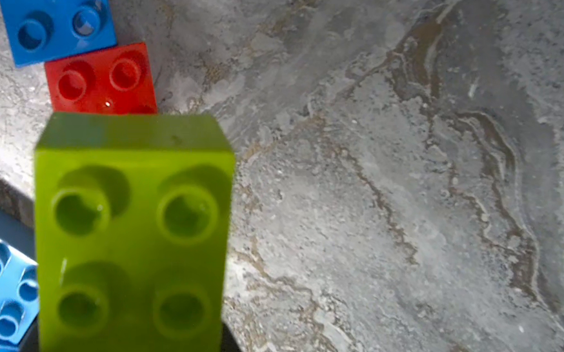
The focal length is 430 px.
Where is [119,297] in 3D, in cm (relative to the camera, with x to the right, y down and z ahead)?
(-2.7, 1.9, 7.1)

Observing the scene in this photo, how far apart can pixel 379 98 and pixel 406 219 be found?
0.050 meters

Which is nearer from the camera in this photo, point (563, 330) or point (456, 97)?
point (456, 97)

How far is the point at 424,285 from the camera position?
0.224 m

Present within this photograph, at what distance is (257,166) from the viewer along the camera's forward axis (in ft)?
0.604

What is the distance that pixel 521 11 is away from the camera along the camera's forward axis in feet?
0.657

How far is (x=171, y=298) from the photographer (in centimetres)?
7.4

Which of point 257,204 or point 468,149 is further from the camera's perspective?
point 468,149

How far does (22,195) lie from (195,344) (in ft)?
0.385

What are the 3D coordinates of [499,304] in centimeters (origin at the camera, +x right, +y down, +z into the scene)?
(8.5, 4.8, 23.7)

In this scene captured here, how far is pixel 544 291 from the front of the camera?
0.242 m

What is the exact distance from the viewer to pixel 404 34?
0.616ft

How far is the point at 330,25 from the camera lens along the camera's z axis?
0.581ft

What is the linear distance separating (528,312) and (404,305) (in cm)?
5.4

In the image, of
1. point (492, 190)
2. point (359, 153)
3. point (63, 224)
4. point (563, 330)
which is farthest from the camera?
point (563, 330)

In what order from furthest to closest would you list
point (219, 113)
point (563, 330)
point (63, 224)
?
point (563, 330) → point (219, 113) → point (63, 224)

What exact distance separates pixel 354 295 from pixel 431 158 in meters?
0.062

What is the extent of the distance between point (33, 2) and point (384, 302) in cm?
18.3

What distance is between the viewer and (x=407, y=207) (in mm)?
210

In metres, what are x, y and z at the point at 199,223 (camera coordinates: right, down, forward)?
(-0.013, 0.007, 0.071)

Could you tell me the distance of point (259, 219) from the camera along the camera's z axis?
19.1cm

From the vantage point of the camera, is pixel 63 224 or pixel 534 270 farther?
pixel 534 270

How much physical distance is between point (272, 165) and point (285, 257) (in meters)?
0.038
